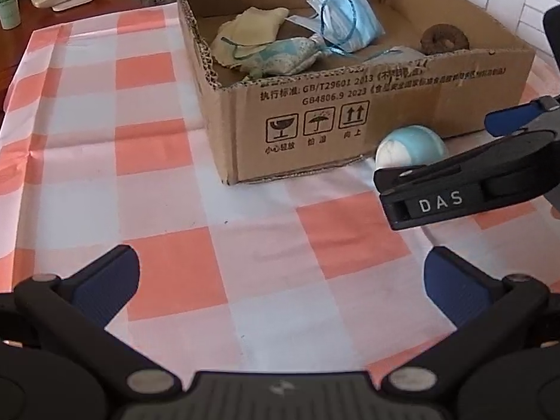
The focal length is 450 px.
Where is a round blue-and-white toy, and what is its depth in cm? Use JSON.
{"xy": [410, 147], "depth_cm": 26.6}
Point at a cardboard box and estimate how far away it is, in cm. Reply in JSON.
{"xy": [347, 102], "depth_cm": 27.3}
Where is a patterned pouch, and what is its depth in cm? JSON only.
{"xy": [281, 57], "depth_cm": 33.0}
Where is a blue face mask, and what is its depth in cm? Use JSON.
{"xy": [338, 6], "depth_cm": 39.7}
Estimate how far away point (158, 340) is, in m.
0.208
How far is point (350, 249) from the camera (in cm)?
25.8
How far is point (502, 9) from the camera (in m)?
0.525
